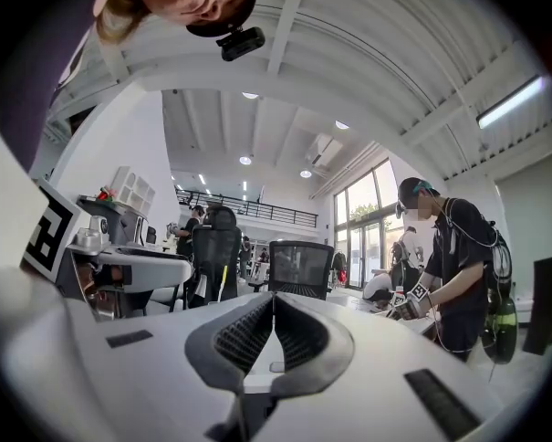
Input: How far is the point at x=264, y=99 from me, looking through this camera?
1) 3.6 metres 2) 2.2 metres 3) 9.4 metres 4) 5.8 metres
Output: 1)
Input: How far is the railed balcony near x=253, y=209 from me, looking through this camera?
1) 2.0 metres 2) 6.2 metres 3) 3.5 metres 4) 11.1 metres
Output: 2)
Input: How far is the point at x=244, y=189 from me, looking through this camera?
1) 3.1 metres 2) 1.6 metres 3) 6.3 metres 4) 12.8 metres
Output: 3)
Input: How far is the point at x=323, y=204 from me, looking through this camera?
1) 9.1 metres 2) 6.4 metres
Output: 2)
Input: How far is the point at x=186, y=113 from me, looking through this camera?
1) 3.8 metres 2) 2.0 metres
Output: 1)
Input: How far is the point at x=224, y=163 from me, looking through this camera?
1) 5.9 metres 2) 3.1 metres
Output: 1)
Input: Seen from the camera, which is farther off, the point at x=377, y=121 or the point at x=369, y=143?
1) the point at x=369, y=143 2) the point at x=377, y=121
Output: 1)
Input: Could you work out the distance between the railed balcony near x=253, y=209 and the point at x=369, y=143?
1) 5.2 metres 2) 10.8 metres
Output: 1)
